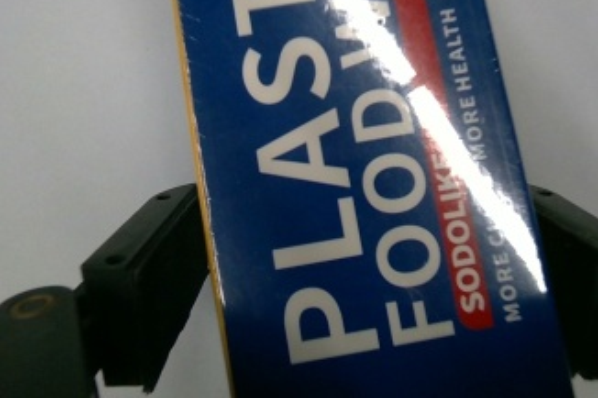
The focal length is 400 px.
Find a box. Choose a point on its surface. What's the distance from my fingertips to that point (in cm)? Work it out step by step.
Where the fingertips would meet: pixel (346, 201), depth: about 11.2 cm
Box: pixel (382, 285), depth: about 5.9 cm
Forward = object depth - fingertip depth = 5.9 - 11.2 = -5.3 cm
Right of the fingertips: about 0.1 cm
Down from the fingertips: about 0.9 cm
Straight-line distance = sqrt(forward^2 + right^2 + down^2) = sqrt((-5.3)^2 + 0.1^2 + 0.9^2) = 5.4 cm
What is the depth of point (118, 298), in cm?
5.9
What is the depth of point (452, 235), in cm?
6.0
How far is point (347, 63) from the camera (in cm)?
5.5
